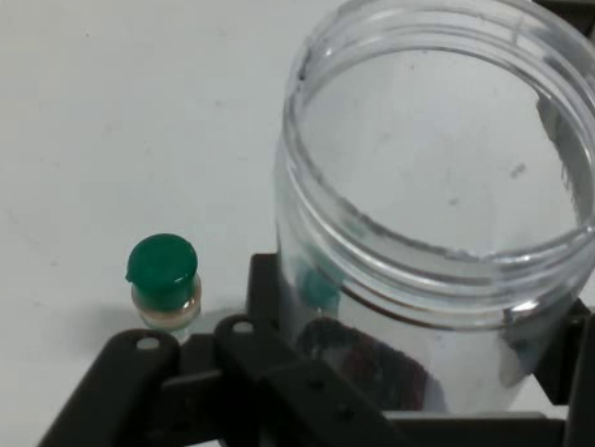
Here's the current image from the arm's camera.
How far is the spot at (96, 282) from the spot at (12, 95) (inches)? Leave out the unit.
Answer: 7.6
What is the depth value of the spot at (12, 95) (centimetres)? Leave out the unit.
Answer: 61.0
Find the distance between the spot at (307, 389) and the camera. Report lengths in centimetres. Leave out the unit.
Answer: 11.6
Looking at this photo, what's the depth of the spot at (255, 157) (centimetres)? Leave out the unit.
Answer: 58.3
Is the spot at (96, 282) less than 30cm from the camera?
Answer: no
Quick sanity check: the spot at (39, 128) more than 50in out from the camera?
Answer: no
